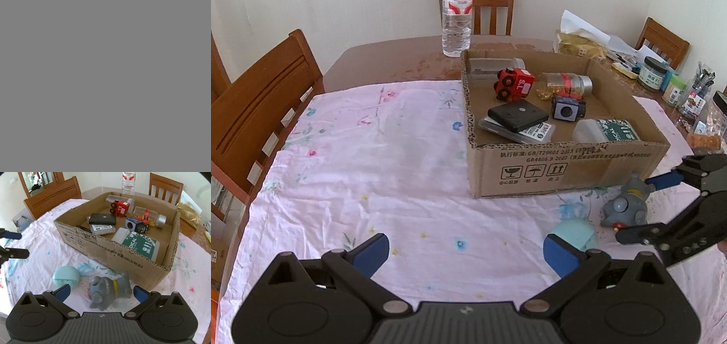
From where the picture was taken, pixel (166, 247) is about 0.196 meters away.
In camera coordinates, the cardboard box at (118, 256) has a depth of 0.144 meters.
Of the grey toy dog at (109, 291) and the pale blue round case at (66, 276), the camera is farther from the pale blue round case.
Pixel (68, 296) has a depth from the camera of 0.119 meters.
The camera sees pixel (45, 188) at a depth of 1.619 meters.
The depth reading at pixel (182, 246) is 0.213 meters.
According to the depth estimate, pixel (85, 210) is 0.257 meters from the camera.
